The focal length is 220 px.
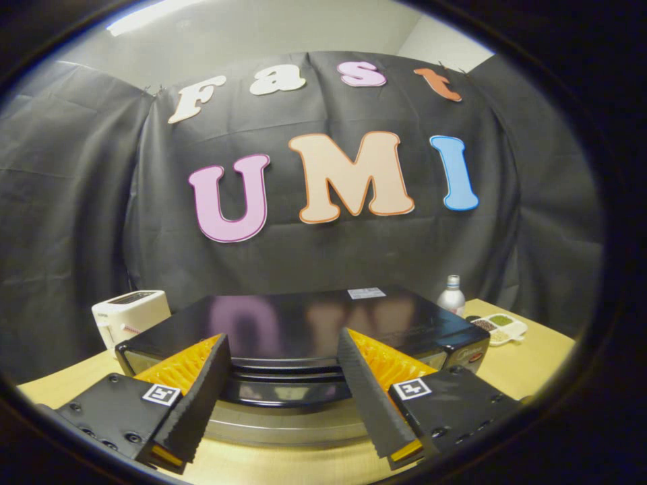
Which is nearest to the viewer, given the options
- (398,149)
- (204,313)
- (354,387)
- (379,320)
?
(354,387)

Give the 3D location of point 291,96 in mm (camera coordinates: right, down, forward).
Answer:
(-84, -612, 628)

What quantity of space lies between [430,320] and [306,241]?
473mm

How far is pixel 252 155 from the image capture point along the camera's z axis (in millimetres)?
620

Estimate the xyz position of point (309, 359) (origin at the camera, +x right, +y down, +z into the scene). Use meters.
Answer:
(-0.007, 0.098, 0.140)

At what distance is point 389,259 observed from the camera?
627mm

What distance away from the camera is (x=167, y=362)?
7.7 centimetres

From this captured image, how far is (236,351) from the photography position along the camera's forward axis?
14.8 centimetres

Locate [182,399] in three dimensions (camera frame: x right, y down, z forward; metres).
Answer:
(-0.050, 0.070, 0.050)

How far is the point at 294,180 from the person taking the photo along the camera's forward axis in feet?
2.029

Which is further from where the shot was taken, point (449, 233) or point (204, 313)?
point (449, 233)

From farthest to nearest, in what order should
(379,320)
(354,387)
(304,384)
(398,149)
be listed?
(398,149), (379,320), (304,384), (354,387)

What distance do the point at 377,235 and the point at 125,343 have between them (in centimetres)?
62.1

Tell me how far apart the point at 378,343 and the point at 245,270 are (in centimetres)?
58.0

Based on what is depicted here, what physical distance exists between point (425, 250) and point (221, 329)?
0.609 metres

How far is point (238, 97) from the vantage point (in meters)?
0.641

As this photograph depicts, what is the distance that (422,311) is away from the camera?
0.214 meters

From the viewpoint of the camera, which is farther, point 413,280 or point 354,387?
point 413,280

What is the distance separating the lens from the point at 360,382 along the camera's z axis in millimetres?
89

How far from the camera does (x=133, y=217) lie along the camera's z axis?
24.64 inches

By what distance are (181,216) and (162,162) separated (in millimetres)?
299

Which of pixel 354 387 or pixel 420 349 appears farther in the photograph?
pixel 420 349

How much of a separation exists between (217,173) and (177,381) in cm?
71.4
